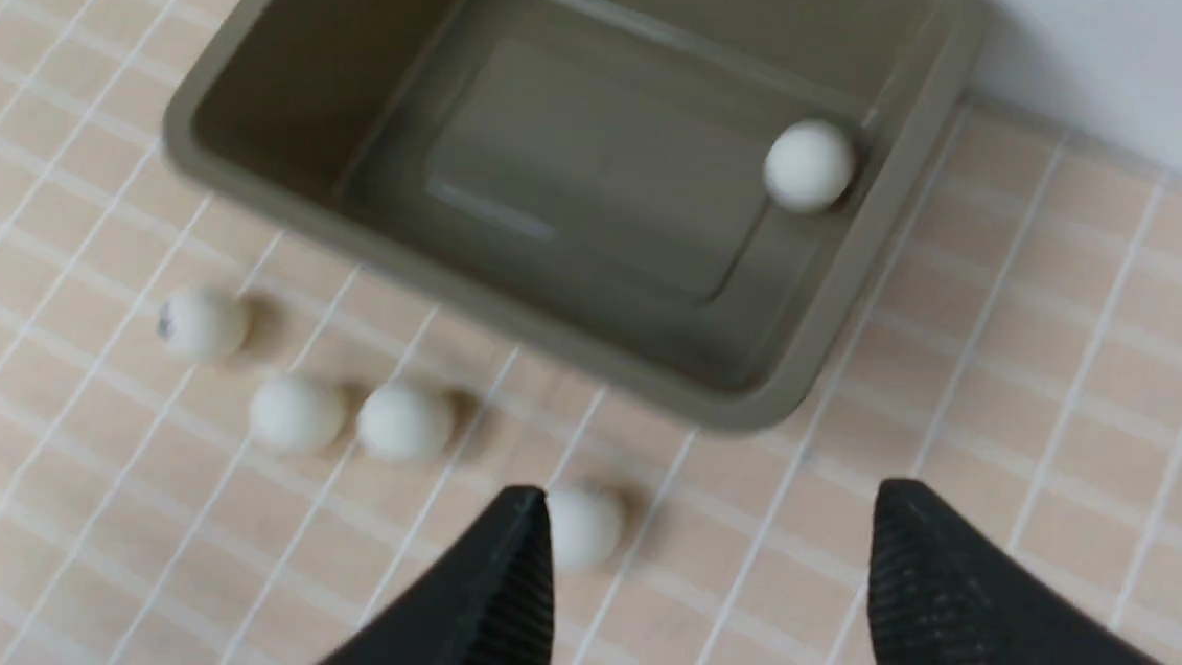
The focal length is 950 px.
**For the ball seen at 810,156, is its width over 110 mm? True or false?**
false

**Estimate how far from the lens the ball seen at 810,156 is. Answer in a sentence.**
It's roughly 441 mm from the lens.

